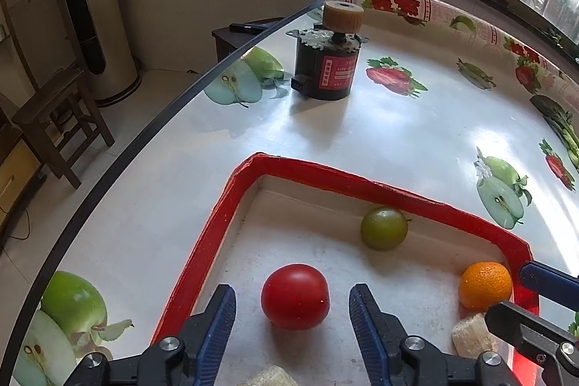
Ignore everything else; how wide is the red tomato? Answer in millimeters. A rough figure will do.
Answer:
31
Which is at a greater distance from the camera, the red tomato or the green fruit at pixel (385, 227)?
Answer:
green fruit
